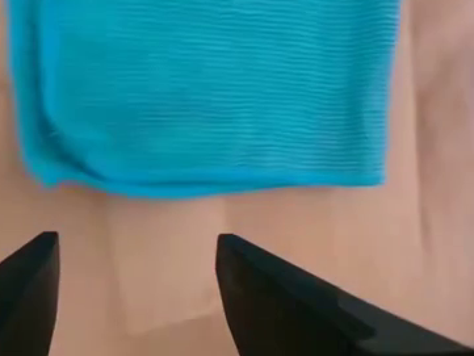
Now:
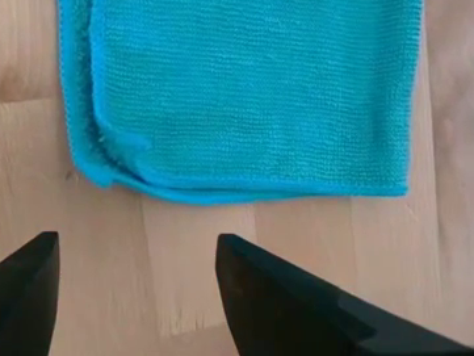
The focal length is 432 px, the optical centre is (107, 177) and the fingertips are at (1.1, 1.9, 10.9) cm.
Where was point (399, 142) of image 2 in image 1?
[377, 129]
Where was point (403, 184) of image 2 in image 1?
[381, 173]
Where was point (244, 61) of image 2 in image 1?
[211, 45]
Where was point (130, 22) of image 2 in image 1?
[84, 7]
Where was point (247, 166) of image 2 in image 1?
[215, 157]
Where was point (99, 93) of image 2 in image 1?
[49, 86]
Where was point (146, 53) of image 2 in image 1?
[102, 40]
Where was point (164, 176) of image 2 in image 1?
[125, 171]
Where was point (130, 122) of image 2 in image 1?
[86, 116]
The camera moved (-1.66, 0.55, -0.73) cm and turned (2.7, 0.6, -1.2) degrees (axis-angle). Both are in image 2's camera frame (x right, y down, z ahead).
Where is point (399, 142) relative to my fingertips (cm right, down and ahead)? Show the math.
In image 1: (377, 129)
Lens distortion: small
With the camera's turn undone = (377, 129) rotated by (-2.7, -0.6, 1.2) degrees = (370, 155)
Shift in x = 370 - 399 = -29 px
Pixels from centre = 370 - 107 = 263 px
Depth = (focal length * move right - pixels from centre * move ahead) / shift = (432 * (-1.66) - 263 * (-0.73)) / (-29) = (-717.12 - (-191.99)) / (-29) = -525.13 / (-29) = 18.1 cm
Right of the camera ≈ 12.4 cm
Down from the camera ≈ -1.5 cm
From the fingertips = (right, down, depth) - fingertips = (12.4, -1.5, 18.1) - (1.1, 1.9, 10.9) = (11.3, -3.4, 7.2) cm
Is that point where the fingertips would close? no
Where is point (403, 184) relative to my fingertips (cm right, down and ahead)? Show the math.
In image 1: (381, 173)
Lens distortion: small
With the camera's turn undone = (381, 173) rotated by (-2.7, -0.6, 1.2) degrees = (375, 199)
Shift in x = 375 - 403 = -28 px
Pixels from centre = 375 - 107 = 268 px
Depth = (focal length * move right - pixels from centre * move ahead) / shift = (432 * (-1.66) - 268 * (-0.73)) / (-28) = (-717.12 - (-195.64)) / (-28) = -521.48 / (-28) = 18.6 cm
Right of the camera ≈ 13.0 cm
Down from the camera ≈ 0.3 cm
From the fingertips = (right, down, depth) - fingertips = (13.0, 0.3, 18.6) - (1.1, 1.9, 10.9) = (11.9, -1.6, 7.7) cm
Is that point where the fingertips would close? no
